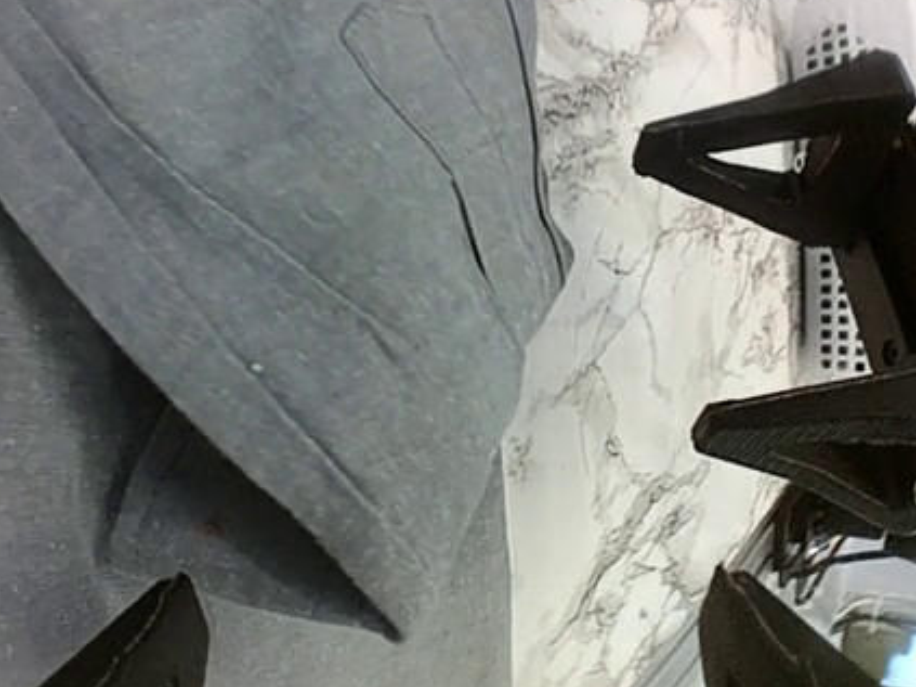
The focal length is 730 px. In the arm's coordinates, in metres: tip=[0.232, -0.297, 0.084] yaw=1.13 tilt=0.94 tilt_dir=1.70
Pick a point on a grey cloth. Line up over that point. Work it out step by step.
Grey cloth: at (156, 258)
Spot straight below the gripper: (393, 598)
Gap right in the picture ≈ -0.021 m
Gap up in the picture ≈ 0.052 m
Picture right, in the arm's axes = (cos(yaw), sin(yaw)) = (cos(1.13), sin(1.13)) = (0.427, 0.904)
Picture up, in the arm's axes = (-sin(yaw), cos(yaw)) = (-0.904, 0.427)
Move = gap right × picture right + gap up × picture up = -0.021 × (0.427, 0.904) + 0.052 × (-0.904, 0.427) = (-0.056, 0.003) m
New position = tip + move = (0.232, -0.297) + (-0.056, 0.003) = (0.176, -0.294) m
Distance to move = √((-0.056)² + 0.003²) = 0.056 m
Lined up before the move (within 0.02 m)? 0.056 ≥ 0.02, so no
